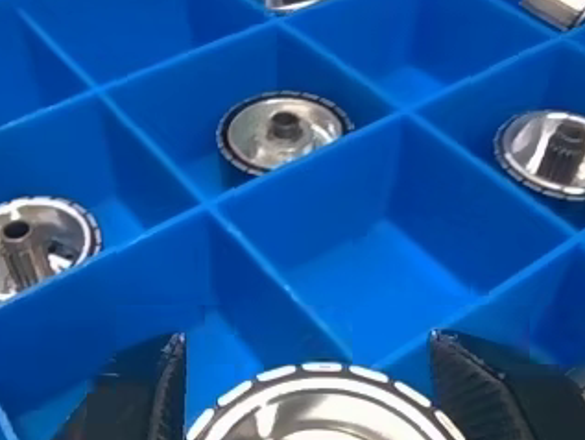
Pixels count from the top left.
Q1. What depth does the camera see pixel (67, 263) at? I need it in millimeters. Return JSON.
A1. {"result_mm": 164}

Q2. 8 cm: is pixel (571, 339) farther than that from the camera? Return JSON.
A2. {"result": true}

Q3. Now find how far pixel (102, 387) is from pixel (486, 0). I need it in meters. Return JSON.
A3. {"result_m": 0.168}

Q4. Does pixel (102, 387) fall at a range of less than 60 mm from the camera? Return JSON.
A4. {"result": false}

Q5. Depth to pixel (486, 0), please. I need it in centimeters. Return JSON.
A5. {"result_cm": 21.3}

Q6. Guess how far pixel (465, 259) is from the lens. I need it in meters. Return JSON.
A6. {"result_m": 0.180}

